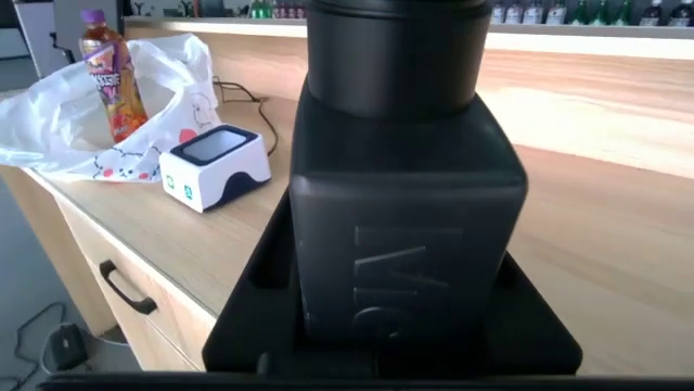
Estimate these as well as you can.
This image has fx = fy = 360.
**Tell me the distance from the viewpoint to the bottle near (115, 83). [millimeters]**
559 mm

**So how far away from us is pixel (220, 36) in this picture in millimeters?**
869 mm

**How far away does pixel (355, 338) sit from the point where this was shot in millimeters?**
71 mm

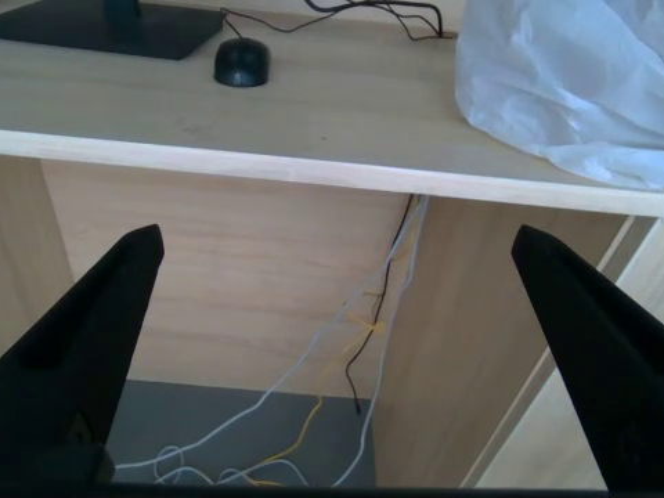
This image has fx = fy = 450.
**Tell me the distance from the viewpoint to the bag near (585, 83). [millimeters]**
314 mm

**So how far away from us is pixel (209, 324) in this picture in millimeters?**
1014 mm

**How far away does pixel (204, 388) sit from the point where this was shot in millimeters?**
1117 mm

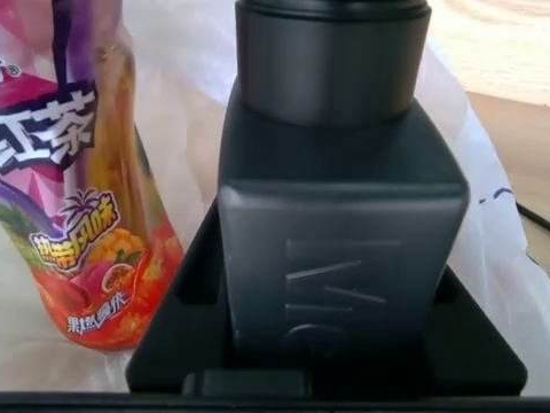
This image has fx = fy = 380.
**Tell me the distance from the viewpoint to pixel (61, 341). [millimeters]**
174 mm

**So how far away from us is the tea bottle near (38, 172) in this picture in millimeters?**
105 mm

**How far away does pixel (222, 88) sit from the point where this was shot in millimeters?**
163 mm

